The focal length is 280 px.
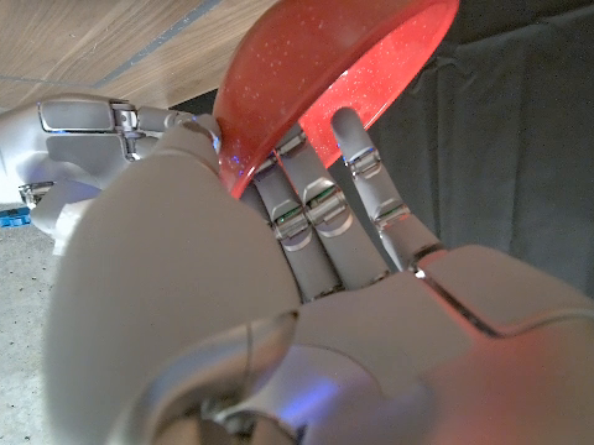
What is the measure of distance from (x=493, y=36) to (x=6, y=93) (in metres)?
0.842

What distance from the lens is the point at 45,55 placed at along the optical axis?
0.410 metres

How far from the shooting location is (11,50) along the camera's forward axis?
1.251 ft

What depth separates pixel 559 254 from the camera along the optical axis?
39.7cm

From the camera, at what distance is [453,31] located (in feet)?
1.373

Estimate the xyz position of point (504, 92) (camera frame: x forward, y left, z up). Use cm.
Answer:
(39.9, -29.2, 16.9)

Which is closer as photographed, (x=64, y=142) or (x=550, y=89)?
(x=64, y=142)

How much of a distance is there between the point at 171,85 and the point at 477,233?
2.222 feet

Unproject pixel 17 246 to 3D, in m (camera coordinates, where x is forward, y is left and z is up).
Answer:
(0.668, 0.691, -0.055)

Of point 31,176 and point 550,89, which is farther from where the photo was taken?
point 550,89

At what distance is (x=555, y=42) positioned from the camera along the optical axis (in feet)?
1.185

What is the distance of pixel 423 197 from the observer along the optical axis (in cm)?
49.1

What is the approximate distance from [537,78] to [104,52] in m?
0.625

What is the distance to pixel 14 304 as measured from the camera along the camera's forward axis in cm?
64.7

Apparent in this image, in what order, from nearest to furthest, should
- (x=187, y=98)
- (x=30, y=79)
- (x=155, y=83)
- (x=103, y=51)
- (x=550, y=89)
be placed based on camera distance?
1. (x=550, y=89)
2. (x=103, y=51)
3. (x=30, y=79)
4. (x=155, y=83)
5. (x=187, y=98)

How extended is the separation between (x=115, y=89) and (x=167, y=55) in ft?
0.706

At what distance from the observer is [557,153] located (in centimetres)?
37.9

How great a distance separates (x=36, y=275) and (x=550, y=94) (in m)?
1.079

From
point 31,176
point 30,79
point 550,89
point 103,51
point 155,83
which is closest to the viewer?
point 31,176

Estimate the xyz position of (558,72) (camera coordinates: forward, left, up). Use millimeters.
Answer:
(364, -335, 176)

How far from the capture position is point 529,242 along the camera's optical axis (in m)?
0.417

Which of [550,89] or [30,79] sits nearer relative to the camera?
[550,89]

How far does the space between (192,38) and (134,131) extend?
0.283 m
